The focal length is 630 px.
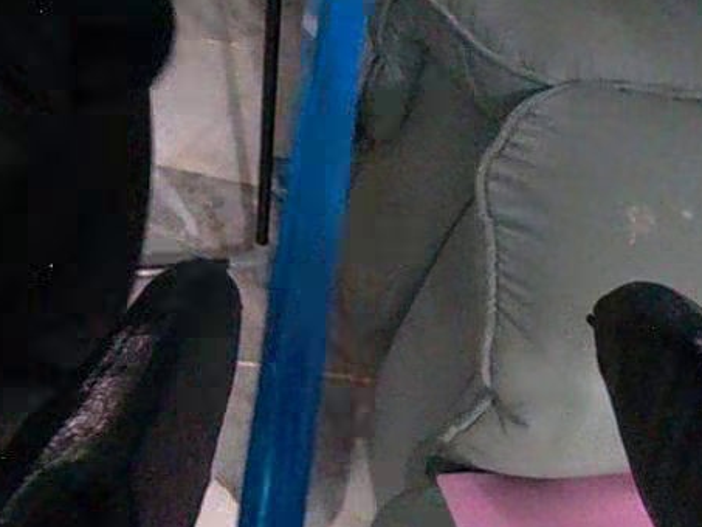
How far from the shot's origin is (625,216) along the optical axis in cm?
30.3

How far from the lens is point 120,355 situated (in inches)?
2.76

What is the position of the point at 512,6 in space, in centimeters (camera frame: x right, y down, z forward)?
(9.9, -15.6, 38.5)

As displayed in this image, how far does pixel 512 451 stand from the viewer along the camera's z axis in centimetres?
32.7

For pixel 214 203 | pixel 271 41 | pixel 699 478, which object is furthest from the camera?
pixel 214 203

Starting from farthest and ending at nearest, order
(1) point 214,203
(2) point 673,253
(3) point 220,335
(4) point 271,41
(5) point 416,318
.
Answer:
(1) point 214,203 → (4) point 271,41 → (5) point 416,318 → (2) point 673,253 → (3) point 220,335

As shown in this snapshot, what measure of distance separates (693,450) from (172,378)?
0.06 m

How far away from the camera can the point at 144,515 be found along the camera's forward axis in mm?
65

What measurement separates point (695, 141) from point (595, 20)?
9.8 cm

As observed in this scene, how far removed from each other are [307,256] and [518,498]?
0.28 metres

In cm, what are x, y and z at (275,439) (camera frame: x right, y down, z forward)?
(-0.9, 2.1, 7.4)

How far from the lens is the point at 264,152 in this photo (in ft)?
2.56

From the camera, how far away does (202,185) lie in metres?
0.91

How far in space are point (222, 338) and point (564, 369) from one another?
24.4 centimetres

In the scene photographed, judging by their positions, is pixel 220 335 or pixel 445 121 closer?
pixel 220 335

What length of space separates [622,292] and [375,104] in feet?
1.67

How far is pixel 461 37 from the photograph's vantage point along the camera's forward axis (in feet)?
1.37

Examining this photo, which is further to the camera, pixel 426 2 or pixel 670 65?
pixel 426 2

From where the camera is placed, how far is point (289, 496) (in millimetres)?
70

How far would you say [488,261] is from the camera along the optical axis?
1.096 feet

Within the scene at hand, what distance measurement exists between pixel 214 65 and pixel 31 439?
3.413 feet

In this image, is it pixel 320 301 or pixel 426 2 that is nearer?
pixel 320 301

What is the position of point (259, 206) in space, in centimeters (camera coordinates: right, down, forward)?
(-12.1, -7.3, 84.2)
